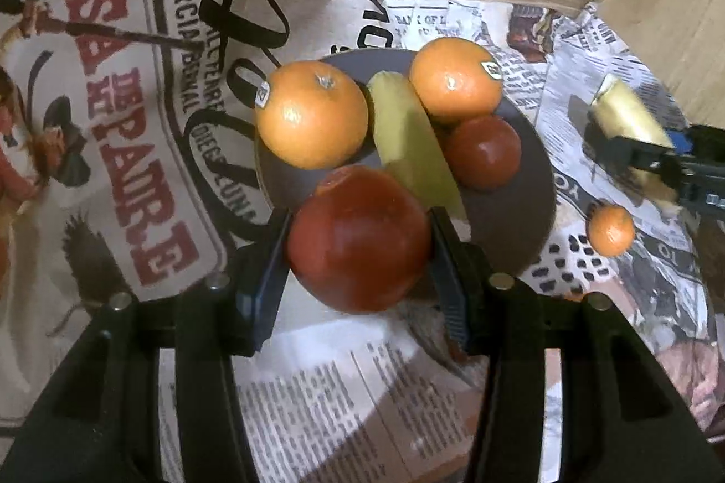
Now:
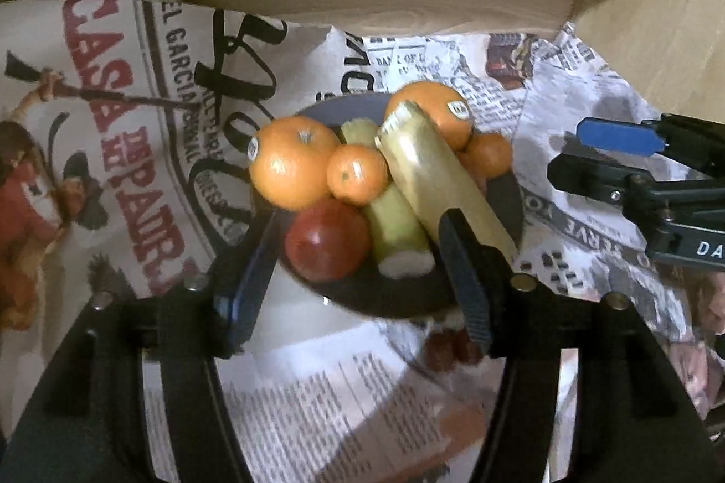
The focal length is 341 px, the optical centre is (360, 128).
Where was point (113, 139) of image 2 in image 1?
[100, 81]
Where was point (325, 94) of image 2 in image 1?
[341, 48]
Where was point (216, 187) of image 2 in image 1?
[215, 142]
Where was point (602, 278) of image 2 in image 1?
[627, 266]
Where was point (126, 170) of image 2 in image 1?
[112, 119]
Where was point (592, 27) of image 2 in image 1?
[615, 9]
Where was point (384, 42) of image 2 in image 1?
[405, 0]
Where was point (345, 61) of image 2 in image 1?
[364, 14]
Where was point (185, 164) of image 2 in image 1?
[180, 114]
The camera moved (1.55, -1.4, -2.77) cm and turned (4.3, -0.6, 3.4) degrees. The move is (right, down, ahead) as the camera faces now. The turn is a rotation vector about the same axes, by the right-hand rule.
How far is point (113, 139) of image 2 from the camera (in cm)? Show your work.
In image 1: (100, 81)
Lens distortion: too large to triangulate
Estimated depth ≈ 18.6 cm
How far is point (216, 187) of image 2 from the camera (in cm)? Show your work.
In image 1: (215, 142)
Lens distortion: too large to triangulate
Estimated depth ≈ 23.2 cm
